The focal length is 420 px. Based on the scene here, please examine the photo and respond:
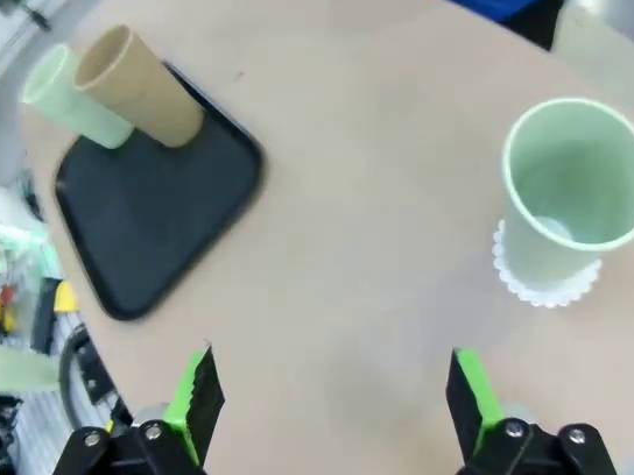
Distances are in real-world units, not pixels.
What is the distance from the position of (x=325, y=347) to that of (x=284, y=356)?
40mm

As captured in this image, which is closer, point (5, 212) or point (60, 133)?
point (60, 133)

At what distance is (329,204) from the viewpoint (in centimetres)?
40.5

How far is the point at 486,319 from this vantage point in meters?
0.32

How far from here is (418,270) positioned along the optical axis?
1.167 feet

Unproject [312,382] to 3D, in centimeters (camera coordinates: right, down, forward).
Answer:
(-0.4, 12.8, 35.8)

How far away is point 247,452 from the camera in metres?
0.36

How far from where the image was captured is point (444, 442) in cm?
30.5

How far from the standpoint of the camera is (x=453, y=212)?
36.0cm

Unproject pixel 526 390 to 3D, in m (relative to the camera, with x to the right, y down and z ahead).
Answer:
(0.167, 0.122, 0.295)

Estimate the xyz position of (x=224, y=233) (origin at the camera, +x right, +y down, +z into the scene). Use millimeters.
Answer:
(-97, -4, 437)

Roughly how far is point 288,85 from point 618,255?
15.33 inches

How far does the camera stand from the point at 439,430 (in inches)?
12.18

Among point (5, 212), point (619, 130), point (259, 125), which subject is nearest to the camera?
point (619, 130)

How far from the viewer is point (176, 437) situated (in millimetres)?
90

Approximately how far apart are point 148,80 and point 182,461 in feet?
1.33

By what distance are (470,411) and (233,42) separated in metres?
0.56

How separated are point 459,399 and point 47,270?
0.86 metres

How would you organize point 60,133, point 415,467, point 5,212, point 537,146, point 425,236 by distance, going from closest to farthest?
point 537,146 → point 415,467 → point 425,236 → point 60,133 → point 5,212

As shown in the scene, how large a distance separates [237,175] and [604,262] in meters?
0.37

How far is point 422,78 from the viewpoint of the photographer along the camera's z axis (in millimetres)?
413

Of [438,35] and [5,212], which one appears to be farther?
[5,212]

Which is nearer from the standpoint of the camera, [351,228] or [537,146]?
[537,146]
